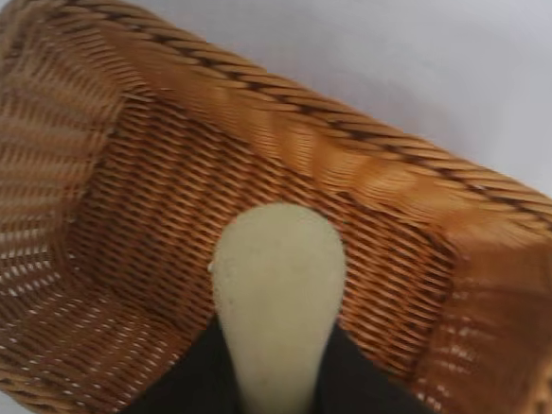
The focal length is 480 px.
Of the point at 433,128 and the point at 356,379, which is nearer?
the point at 356,379

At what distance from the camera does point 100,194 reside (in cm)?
26.6

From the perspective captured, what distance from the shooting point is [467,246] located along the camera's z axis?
0.24 metres

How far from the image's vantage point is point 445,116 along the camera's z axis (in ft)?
0.80

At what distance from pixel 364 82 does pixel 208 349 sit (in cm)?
19.1

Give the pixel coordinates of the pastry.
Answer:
(278,294)

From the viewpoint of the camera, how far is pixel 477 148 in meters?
0.24

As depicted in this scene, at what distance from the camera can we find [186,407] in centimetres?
7.1

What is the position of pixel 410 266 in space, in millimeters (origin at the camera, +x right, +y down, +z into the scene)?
(68, 30, 249)

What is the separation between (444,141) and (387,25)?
0.07 meters

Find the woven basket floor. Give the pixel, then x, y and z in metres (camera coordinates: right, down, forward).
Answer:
(152, 198), at (-0.067, -0.004, 0.262)

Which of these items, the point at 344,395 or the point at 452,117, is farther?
the point at 452,117

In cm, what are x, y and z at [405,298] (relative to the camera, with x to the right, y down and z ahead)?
(6.6, 4.7, 25.0)

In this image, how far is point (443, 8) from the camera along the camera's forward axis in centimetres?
24.2

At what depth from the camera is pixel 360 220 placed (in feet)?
0.82

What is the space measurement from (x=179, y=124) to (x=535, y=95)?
7.06 inches

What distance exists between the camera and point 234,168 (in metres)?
0.26

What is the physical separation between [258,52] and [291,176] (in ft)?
0.22
